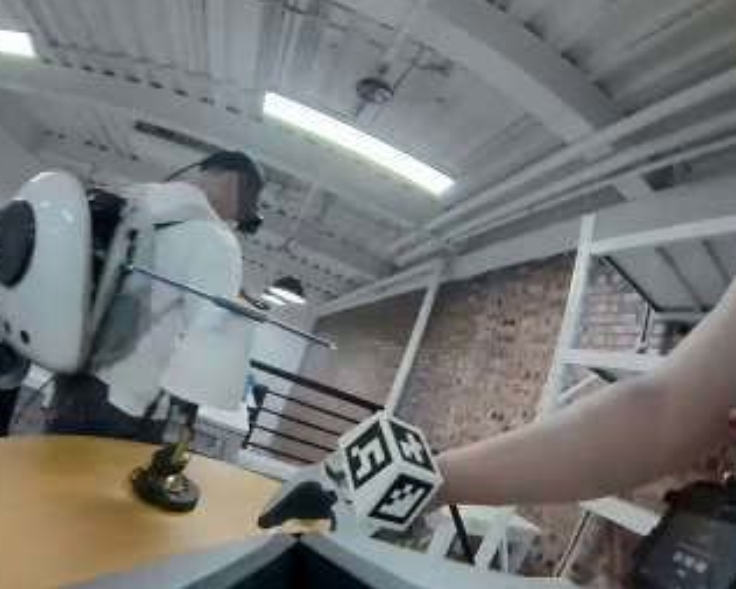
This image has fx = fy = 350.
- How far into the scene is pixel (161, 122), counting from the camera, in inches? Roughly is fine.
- ~113 inches.
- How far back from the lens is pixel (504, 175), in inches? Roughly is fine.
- ~115 inches.
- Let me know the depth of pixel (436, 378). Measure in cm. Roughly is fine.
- ~324 centimetres.
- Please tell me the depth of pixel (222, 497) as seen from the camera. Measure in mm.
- ~640 millimetres.
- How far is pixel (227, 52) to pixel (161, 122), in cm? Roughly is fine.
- ~104 centimetres.
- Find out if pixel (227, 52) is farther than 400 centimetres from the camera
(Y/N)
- N.
